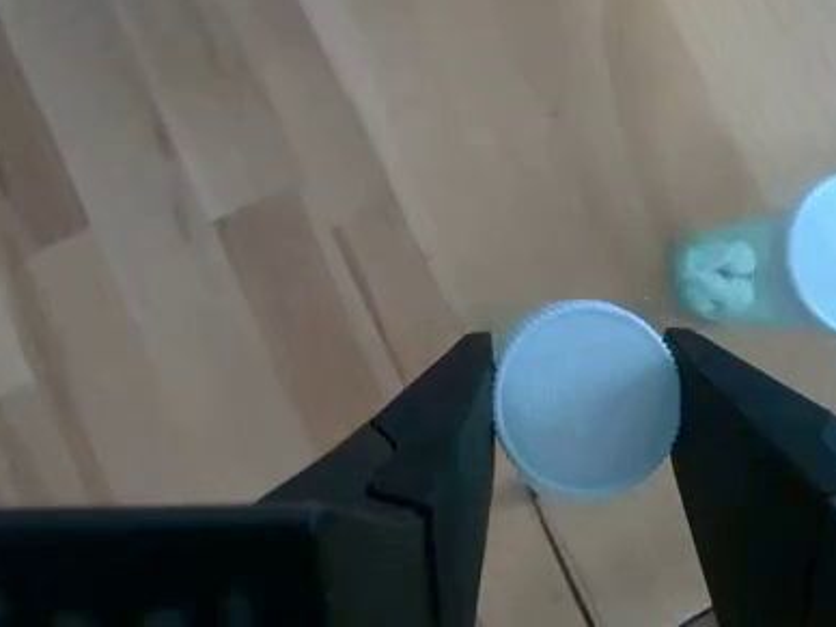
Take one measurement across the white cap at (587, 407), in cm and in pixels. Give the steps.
True span ≈ 2.6 cm
Edges: (587, 302), (587, 498)
Span in the image = 498 - 302 = 196 px
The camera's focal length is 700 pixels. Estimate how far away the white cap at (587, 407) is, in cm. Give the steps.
Depth = focal length * true span / span in the image = 700 * 2.6 / 196 = 9.3 cm
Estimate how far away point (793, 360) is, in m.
0.17
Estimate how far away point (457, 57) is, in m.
0.17
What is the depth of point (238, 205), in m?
0.30
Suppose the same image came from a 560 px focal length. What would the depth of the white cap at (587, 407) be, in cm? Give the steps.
Depth = focal length * true span / span in the image = 560 * 2.6 / 196 = 7.4 cm
